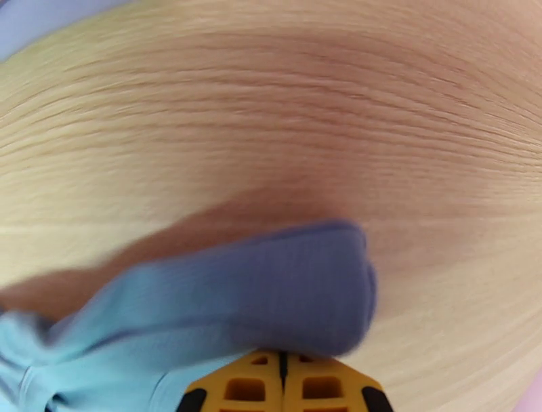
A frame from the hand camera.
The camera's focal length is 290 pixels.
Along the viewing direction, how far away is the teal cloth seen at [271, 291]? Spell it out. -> eight centimetres
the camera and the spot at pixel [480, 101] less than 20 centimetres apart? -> yep
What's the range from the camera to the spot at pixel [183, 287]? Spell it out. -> eight centimetres
